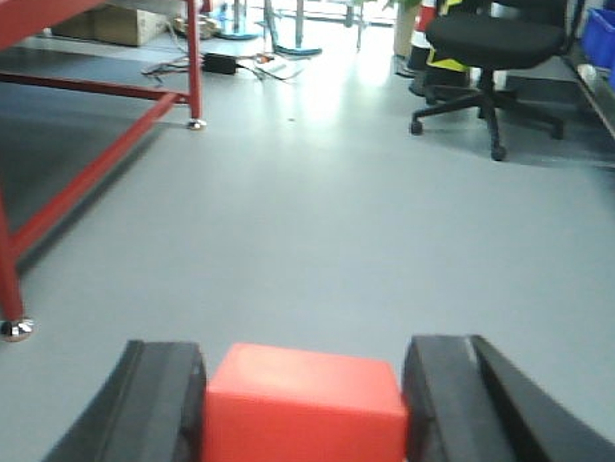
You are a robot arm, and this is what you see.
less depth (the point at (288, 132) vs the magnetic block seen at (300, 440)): the magnetic block seen at (300, 440)
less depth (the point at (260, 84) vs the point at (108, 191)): the point at (108, 191)
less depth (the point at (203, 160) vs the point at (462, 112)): the point at (203, 160)
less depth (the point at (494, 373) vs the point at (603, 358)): the point at (494, 373)
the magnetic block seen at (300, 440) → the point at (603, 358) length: 1.7 m
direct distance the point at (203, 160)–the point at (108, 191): 0.4 m
